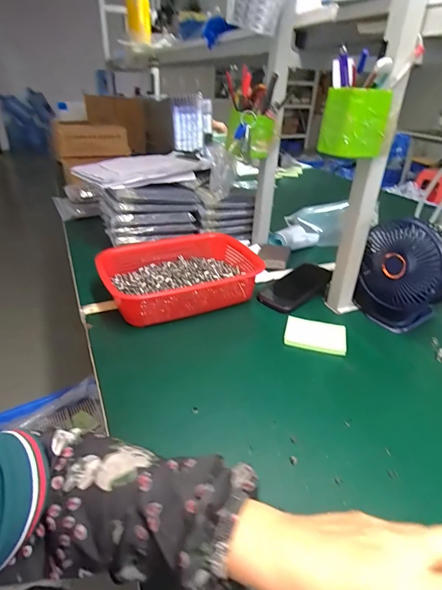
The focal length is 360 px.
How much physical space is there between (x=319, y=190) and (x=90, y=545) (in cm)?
185.7

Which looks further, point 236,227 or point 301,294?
point 236,227

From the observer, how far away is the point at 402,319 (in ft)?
2.06

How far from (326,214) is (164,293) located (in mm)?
632

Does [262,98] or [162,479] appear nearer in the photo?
[162,479]

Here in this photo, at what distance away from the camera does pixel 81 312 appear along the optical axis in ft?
2.09

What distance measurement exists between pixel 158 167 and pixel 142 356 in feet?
1.69

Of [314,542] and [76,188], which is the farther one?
[76,188]

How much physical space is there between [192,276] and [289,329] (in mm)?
214

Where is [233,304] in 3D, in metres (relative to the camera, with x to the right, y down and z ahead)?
(0.023, 0.017, 0.677)

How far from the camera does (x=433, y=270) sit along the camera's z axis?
22.88 inches

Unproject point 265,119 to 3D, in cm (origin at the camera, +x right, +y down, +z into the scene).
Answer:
(8.8, -34.9, 71.0)

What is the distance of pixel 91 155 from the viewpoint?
150.7 centimetres

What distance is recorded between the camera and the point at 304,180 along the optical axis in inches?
72.89

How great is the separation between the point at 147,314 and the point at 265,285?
10.94 inches

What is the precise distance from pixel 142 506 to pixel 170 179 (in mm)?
746

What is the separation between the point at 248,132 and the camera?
0.71 m

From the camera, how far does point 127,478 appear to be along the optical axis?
24.8 cm

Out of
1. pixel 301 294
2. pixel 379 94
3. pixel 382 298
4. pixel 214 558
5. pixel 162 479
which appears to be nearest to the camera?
pixel 214 558

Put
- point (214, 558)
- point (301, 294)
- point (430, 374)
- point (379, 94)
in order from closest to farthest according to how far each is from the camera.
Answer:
point (214, 558) < point (379, 94) < point (430, 374) < point (301, 294)

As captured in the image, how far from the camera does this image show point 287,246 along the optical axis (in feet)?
2.95

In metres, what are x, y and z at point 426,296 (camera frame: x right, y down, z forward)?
(0.337, 0.003, 0.586)

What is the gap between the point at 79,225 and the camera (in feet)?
3.74
